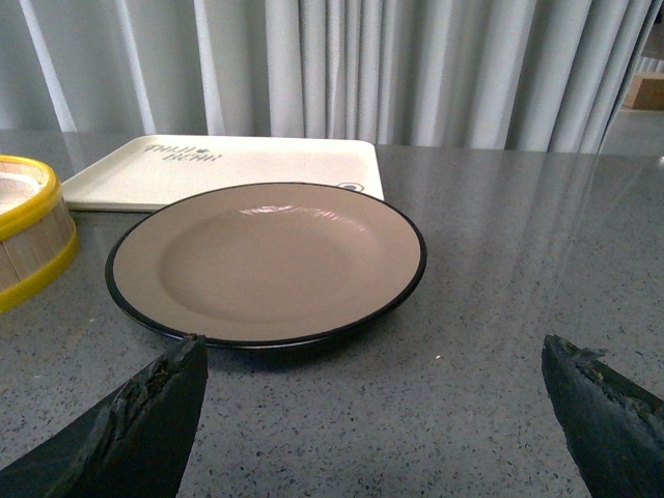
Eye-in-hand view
1. With the yellow-rimmed wooden steamer basket at pixel (37, 228) as the goal, is the required motion of the plate at pixel (259, 265) to the left or to the right in the image?
left
2. Would the gripper's fingertips be short of the plate at pixel (259, 265) after a 0.5 m push forward? (Y/N)
N
